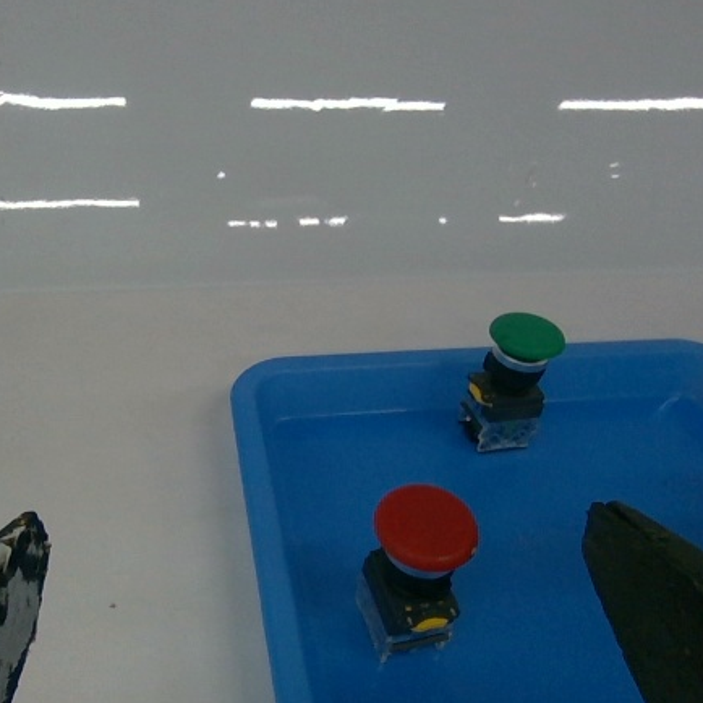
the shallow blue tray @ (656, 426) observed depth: 40.4 centimetres
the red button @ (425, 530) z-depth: 23.8 centimetres
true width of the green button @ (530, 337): 3.8 centimetres
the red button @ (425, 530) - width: 3.8 centimetres
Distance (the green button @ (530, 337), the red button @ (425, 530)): 15.1 centimetres
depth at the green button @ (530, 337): 33.9 centimetres
